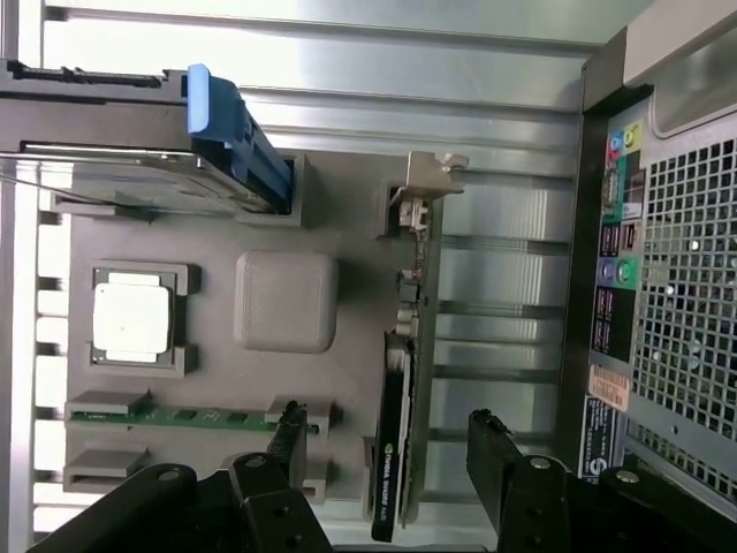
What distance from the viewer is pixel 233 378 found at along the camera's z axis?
26.9 centimetres

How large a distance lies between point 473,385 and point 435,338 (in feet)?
0.12

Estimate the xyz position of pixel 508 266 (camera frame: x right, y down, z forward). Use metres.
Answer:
(0.086, -0.009, 0.276)

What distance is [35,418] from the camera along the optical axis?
0.27 m

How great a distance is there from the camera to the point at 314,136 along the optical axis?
0.888 feet

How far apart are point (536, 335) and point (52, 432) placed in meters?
0.30

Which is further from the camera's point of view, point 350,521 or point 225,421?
point 350,521

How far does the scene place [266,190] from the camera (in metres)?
0.19

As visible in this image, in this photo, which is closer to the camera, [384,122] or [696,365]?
[696,365]

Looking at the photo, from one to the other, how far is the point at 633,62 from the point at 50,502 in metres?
0.41

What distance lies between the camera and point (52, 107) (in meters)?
0.12

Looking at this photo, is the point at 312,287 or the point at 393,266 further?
the point at 393,266

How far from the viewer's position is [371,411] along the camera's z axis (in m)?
0.27

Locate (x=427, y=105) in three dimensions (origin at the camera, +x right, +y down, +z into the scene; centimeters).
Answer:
(3.6, -10.5, 27.0)

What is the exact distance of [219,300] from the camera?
266mm

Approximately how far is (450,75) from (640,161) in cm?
11.6

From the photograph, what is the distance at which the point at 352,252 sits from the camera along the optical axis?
0.27 m

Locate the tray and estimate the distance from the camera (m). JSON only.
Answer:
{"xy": [344, 230], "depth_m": 0.267}
